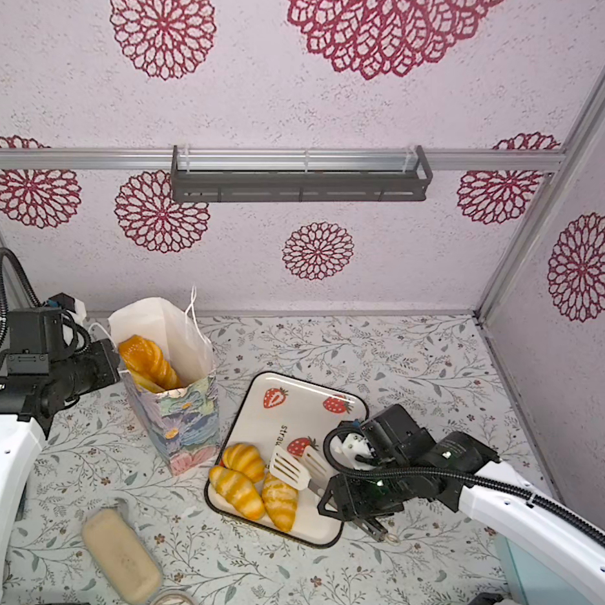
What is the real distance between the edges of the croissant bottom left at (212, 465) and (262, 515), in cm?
13.0
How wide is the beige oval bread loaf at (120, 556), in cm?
8.6
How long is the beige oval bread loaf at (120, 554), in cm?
18.5
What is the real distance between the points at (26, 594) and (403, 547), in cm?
66.7
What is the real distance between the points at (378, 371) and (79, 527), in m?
0.72
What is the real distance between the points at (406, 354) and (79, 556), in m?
0.84
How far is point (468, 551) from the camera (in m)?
0.87
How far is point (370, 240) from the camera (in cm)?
112.6
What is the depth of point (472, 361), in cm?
114.4
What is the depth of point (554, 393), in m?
1.04
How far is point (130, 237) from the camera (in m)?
1.11
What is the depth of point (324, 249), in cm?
114.6
